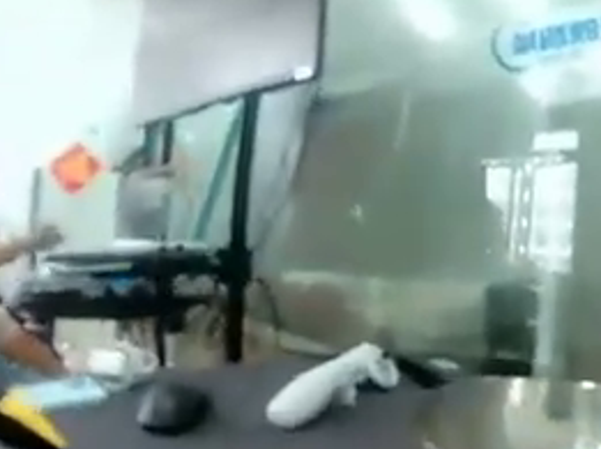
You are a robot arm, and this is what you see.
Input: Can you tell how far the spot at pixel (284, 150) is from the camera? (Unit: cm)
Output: 130.0 cm
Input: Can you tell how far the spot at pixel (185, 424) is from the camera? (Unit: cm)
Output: 41.4 cm
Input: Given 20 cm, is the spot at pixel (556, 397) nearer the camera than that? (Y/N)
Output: N
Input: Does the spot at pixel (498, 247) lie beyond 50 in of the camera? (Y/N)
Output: N
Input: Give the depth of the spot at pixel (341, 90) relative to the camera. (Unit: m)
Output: 1.098 m
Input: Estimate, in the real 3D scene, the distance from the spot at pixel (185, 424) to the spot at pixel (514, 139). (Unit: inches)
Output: 23.5 in
